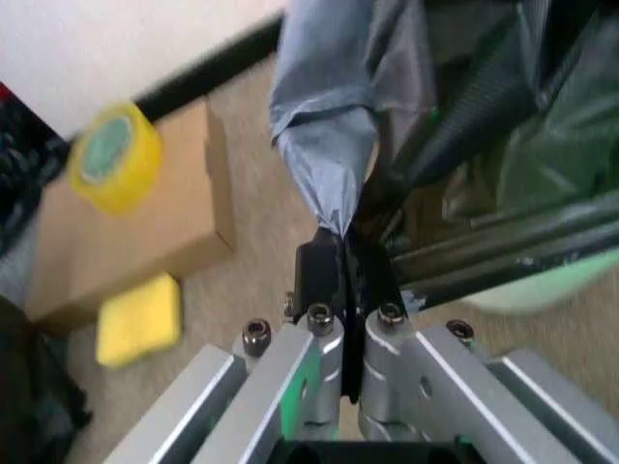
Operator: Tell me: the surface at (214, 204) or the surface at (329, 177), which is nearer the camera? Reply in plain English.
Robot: It looks like the surface at (329, 177) is nearer.
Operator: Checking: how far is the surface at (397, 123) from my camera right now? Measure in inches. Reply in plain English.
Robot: It's 4.9 inches away.
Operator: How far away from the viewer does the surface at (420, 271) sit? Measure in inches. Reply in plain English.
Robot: Roughly 5.2 inches from the viewpoint.
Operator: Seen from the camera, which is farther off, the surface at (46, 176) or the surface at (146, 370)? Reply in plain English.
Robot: The surface at (46, 176) is more distant.
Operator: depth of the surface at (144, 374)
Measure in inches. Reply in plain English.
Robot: Close to 15.1 inches.
